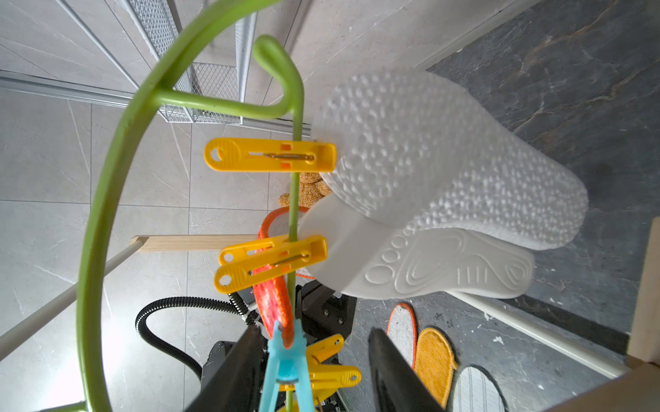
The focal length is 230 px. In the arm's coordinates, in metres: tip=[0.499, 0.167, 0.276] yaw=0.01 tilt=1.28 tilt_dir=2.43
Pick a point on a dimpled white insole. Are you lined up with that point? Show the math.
Dimpled white insole: pixel (471, 175)
Where the gripper would land, going straight down: (617, 303)
Gap right in the picture ≈ 0.022 m (measured in the arm's xy plane; from this camera angle, the point appears left of the landing spot)
Gap up in the picture ≈ 0.069 m
Picture right, in the arm's axes = (cos(yaw), sin(yaw)) = (cos(0.01), sin(0.01)) = (1.000, 0.010)
Picture up, in the arm's axes = (-sin(yaw), cos(yaw)) = (-0.010, 1.000)
Move = gap right × picture right + gap up × picture up = 0.022 × (1.000, 0.010) + 0.069 × (-0.010, 1.000) = (0.021, 0.069) m
Target = tip + move = (0.499, 0.167) + (0.021, 0.069) = (0.520, 0.236) m
Length of the move = √(0.021² + 0.069²) = 0.072 m
Lined up (within 0.02 m)? 0.072 ≥ 0.02, so no
